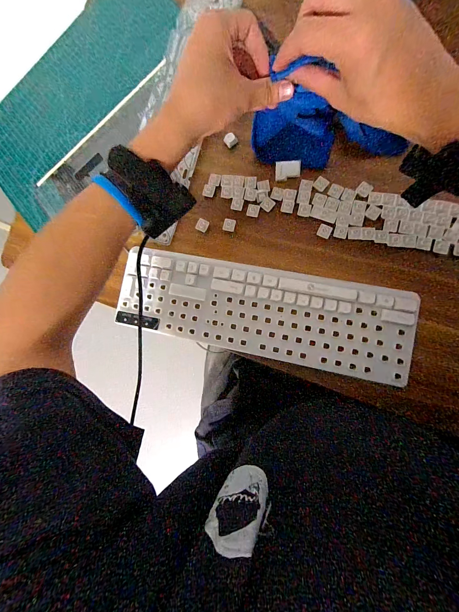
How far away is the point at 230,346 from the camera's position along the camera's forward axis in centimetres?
36.4

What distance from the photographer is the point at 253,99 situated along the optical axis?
25.8 cm

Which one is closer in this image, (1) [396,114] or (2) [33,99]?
(1) [396,114]

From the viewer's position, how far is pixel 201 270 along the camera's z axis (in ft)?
1.226

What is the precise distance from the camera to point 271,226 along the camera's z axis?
0.374 meters

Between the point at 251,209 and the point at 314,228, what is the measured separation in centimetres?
9.5

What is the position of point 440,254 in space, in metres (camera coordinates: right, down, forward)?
(0.278, -0.068, 0.330)

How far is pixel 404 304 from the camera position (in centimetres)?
32.8

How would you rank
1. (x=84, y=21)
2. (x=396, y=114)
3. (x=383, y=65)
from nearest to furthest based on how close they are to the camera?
(x=383, y=65) → (x=396, y=114) → (x=84, y=21)

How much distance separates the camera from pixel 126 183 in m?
0.222

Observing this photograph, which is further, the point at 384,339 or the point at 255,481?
the point at 384,339

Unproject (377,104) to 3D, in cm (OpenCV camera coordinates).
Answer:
(12.9, -17.5, 21.8)

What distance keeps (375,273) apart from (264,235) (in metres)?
0.166

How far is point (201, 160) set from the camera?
15.46 inches

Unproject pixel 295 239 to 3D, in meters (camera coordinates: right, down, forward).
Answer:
(0.097, -0.097, 0.369)

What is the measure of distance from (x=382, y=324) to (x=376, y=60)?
27.2cm

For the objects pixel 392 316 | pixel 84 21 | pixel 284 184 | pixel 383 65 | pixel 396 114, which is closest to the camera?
pixel 383 65

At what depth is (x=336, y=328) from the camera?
342 millimetres

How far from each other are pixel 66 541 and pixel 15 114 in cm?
63.2

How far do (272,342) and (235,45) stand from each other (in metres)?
0.325

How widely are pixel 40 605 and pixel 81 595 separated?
1.31 inches

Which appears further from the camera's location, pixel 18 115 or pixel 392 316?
pixel 18 115

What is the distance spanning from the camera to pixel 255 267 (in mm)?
366
